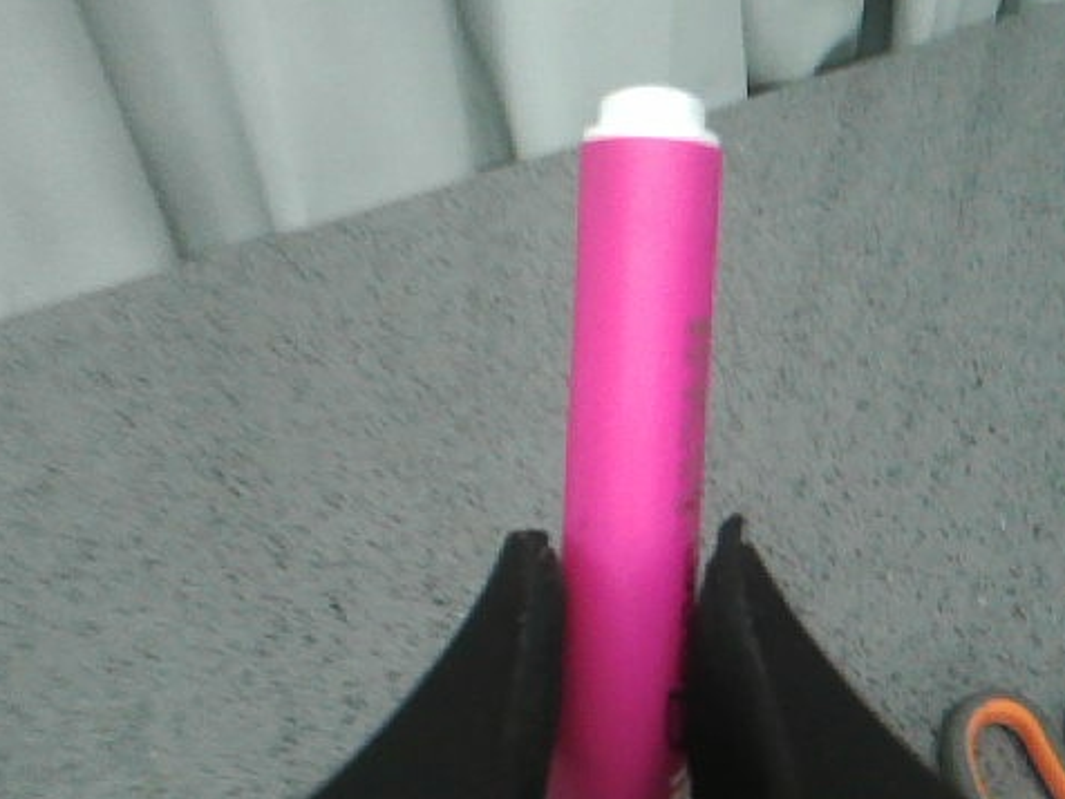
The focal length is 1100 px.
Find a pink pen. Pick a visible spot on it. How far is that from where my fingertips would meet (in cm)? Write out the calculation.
Where the fingertips would meet: pixel (631, 620), depth: about 11.6 cm
Pink pen: pixel (649, 173), depth: about 10.1 cm
Ahead = object depth - fingertip depth = 10.1 - 11.6 = -1.5 cm
Right of the fingertips: about 0.2 cm
Down from the fingertips: about -4.5 cm
Straight-line distance = sqrt(ahead^2 + right^2 + down^2) = sqrt((-1.5)^2 + 0.2^2 + (-4.5)^2) = 4.7 cm
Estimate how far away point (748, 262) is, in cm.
45.8
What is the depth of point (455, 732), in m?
0.076
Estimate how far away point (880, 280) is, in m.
0.451
